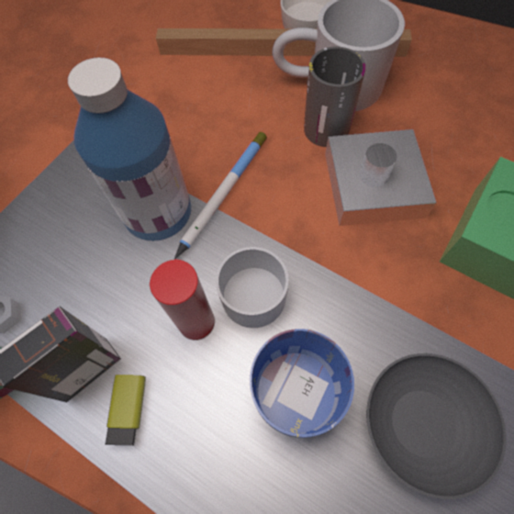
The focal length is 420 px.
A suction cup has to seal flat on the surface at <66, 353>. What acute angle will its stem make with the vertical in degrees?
approx. 90 deg
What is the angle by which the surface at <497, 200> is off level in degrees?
approx. 1 deg
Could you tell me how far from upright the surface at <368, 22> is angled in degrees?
approx. 2 deg
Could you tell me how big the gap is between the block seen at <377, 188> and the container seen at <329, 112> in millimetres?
approx. 7 mm
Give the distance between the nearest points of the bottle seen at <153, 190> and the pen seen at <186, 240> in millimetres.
approx. 7 mm
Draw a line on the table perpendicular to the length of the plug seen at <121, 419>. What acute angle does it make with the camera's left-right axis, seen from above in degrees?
approx. 5 deg
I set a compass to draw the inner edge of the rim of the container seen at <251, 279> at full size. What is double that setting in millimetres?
approx. 49 mm
